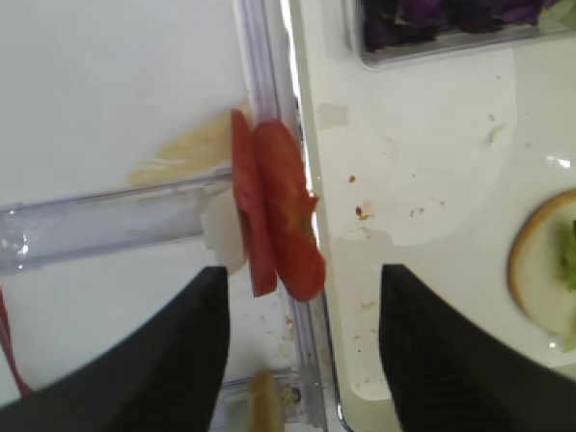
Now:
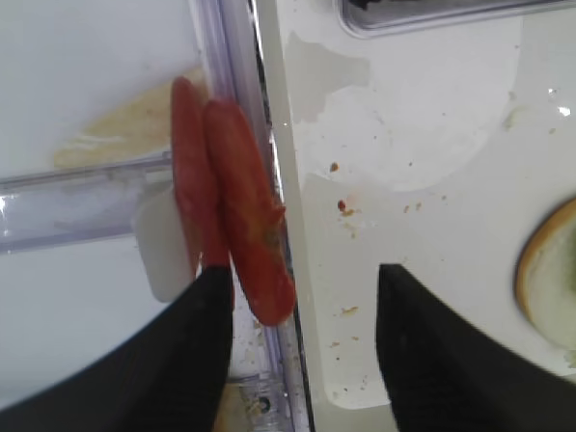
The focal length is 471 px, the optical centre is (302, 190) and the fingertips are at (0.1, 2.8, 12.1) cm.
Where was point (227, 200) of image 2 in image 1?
[270, 201]
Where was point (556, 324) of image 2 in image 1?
[546, 312]
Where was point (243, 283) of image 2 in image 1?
[281, 270]
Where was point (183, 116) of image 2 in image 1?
[239, 134]
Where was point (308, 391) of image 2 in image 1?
[336, 382]
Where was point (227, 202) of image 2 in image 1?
[270, 202]
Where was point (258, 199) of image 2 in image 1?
[298, 194]
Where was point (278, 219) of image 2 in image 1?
[314, 207]
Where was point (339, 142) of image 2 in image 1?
[356, 158]
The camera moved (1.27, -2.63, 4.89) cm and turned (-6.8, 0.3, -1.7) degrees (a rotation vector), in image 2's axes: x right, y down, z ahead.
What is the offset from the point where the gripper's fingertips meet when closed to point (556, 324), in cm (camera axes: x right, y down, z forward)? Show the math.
Same point in image 1: (546, 312)
Lens distortion: small
Corrected for the turn = (546, 312) rotated by (6.8, -0.3, 1.7) degrees = (534, 261)
Shift in y = 261 - 324 = -63 px
Pixels from centre = 261 - 190 = 71 px
Depth = (focal length × move down - pixels from centre × move ahead) / shift = (471 × (-2.63) - 71 × 4.89) / (-63) = (-1238.73 - 347.19) / (-63) = -1585.92 / (-63) = 25.2 cm
Right of the camera ≈ 13.4 cm
Down from the camera ≈ 7.1 cm
From the fingertips = (right, down, depth) - fingertips = (13.4, 7.1, 25.2) - (0.1, 2.8, 12.1) = (13.3, 4.3, 13.1) cm
Would closing now pinch that exact spot? no
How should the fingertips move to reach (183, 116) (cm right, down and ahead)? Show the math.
Same point in image 1: (239, 134)
Lens distortion: small
Corrected for the turn = (239, 134) rotated by (6.8, -0.3, 1.7) degrees = (238, 74)
Shift in x = 238 - 183 = 55 px
Pixels from centre = 238 - 302 = -64 px
Depth = (focal length × move right - pixels from centre × move ahead) / shift = (471 × 1.27 - (-64) × 4.89) / 55 = (598.17 - (-312.96)) / 55 = 911.13 / 55 = 16.6 cm
Right of the camera = (x - centre x) × depth / focal length = (183 - 302) × 16.6 / 471 = -4.2 cm
Down from the camera = (y - centre y) × depth / focal length = (116 - 190) × 16.6 / 471 = -2.6 cm
From the fingertips = (right, down, depth) - fingertips = (-4.2, -2.6, 16.6) - (0.1, 2.8, 12.1) = (-4.3, -5.4, 4.5) cm
Would closing now pinch that exact spot? no
